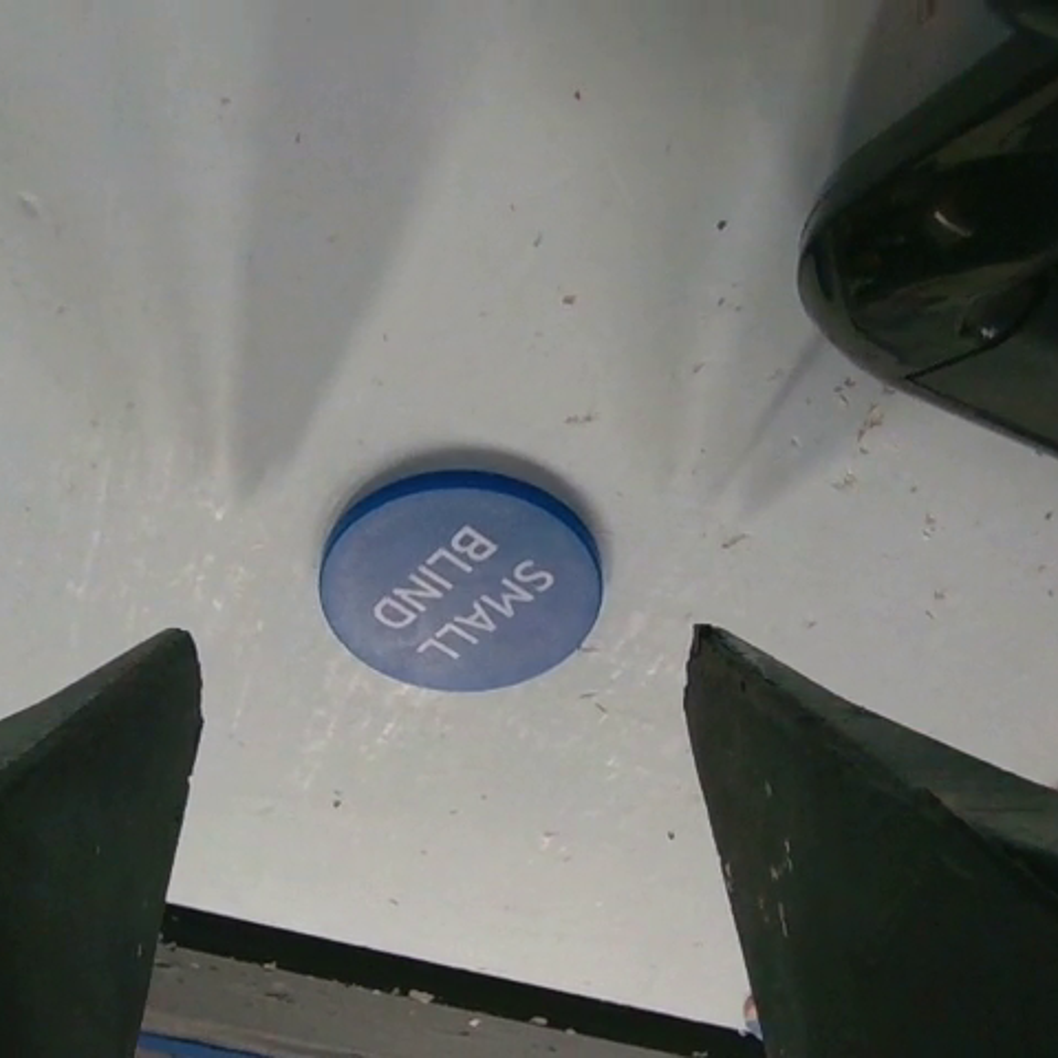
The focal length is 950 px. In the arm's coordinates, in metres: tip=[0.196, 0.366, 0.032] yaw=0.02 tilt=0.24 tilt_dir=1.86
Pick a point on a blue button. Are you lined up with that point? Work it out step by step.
Blue button: at (459, 567)
Going straight down, the gripper lands at: (447, 576)
Gap right in the picture ≈ 0.003 m
Gap up in the picture ≈ 0.002 m
Picture right, in the arm's axes = (cos(yaw), sin(yaw)) = (cos(0.02), sin(0.02)) = (1.000, 0.020)
Picture up, in the arm's axes = (-sin(yaw), cos(yaw)) = (-0.020, 1.000)
Move = gap right · picture right + gap up · picture up = 0.003 · (1.000, 0.020) + 0.002 · (-0.020, 1.000) = (0.003, 0.002) m
New position = tip + move = (0.196, 0.366) + (0.003, 0.002) = (0.199, 0.368) m
Distance to move = √(0.003² + 0.002²) = 0.004 m
Lined up (within 0.02 m)? 0.004 < 0.02, so yes
